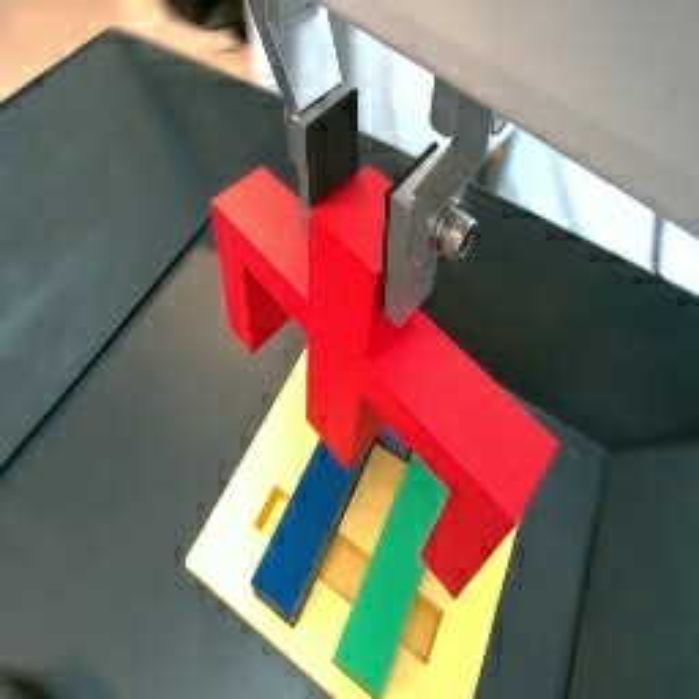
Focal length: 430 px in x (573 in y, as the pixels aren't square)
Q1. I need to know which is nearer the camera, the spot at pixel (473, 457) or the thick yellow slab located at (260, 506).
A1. spot at pixel (473, 457)

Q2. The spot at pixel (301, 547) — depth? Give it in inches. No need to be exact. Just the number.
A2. 13

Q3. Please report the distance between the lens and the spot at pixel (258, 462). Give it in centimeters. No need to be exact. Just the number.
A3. 38

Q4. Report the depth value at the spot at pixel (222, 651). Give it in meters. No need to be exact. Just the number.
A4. 0.36

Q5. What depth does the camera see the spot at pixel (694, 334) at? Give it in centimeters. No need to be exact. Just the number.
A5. 34

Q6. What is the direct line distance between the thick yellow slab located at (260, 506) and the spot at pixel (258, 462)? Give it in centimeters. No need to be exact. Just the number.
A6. 3

